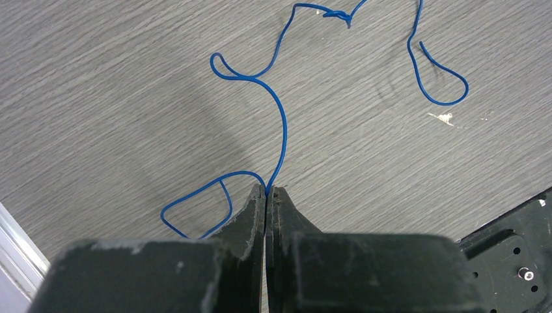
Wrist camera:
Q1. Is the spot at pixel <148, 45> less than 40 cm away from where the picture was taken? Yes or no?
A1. Yes

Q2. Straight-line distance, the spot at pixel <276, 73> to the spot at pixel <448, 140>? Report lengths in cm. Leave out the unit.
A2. 14.6

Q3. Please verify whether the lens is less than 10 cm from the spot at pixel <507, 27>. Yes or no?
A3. No

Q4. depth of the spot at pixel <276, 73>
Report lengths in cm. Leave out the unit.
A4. 20.5

